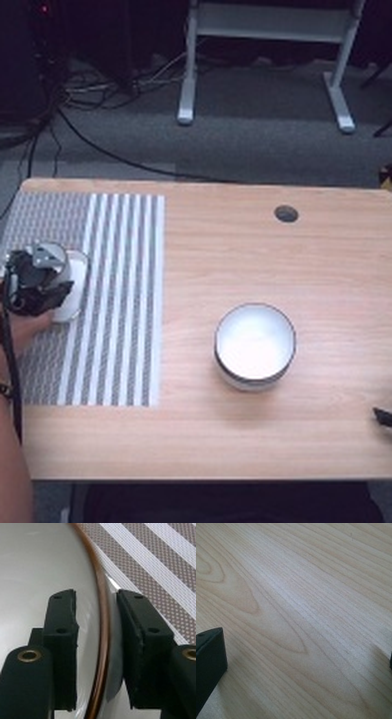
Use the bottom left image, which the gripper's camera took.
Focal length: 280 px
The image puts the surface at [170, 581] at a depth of 6.5 in.
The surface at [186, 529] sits 7.1 in from the camera.
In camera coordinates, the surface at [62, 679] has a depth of 3.1 in.
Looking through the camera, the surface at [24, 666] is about 2.7 in away.
